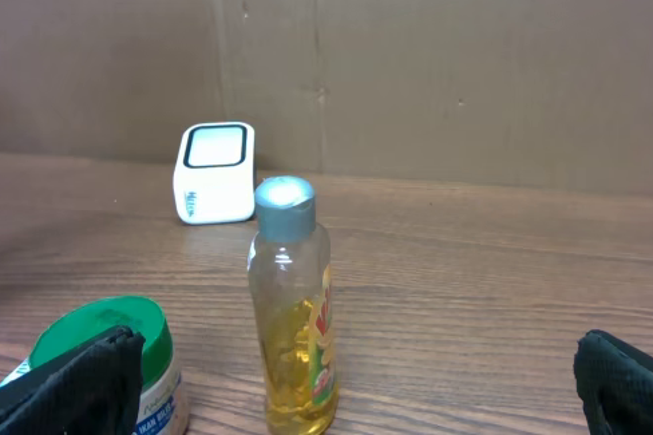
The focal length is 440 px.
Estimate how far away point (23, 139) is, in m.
0.731
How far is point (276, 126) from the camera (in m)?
0.641
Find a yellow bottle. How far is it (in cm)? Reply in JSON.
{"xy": [288, 254], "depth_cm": 22.5}
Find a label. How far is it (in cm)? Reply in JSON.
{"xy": [321, 340], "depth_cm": 24.7}
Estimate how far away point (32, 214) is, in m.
0.534
